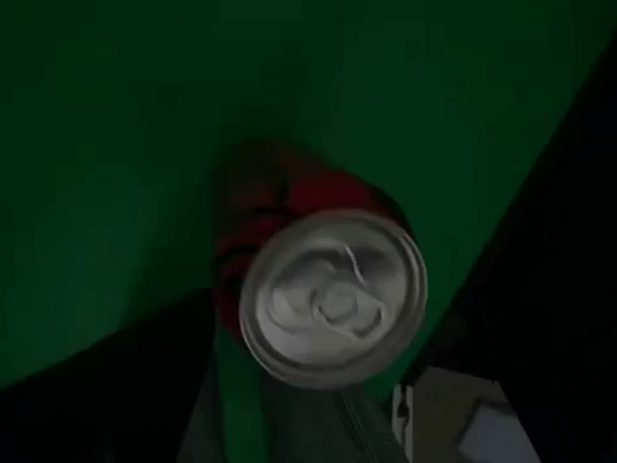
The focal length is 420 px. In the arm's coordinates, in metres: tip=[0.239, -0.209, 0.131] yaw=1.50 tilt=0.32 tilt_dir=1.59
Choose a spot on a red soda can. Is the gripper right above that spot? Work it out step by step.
Red soda can: pixel (321, 290)
Spot straight below the gripper: (335, 298)
Offset right in the image ≈ -0.003 m
Offset up in the image ≈ 0.003 m
Image right, in the arm's axes = (cos(yaw), sin(yaw)) = (cos(1.50), sin(1.50)) = (0.071, 0.997)
Image up, in the arm's axes = (-sin(yaw), cos(yaw)) = (-0.997, 0.071)
Move = offset right × image right + offset up × image up = -0.003 × (0.071, 0.997) + 0.003 × (-0.997, 0.071) = (-0.003, -0.003) m
New position = tip + move = (0.239, -0.209) + (-0.003, -0.003) = (0.236, -0.212) m
Distance to move = √((-0.003)² + (-0.003)²) = 0.004 m
Lined up (within 0.02 m)? 0.004 < 0.02, so yes
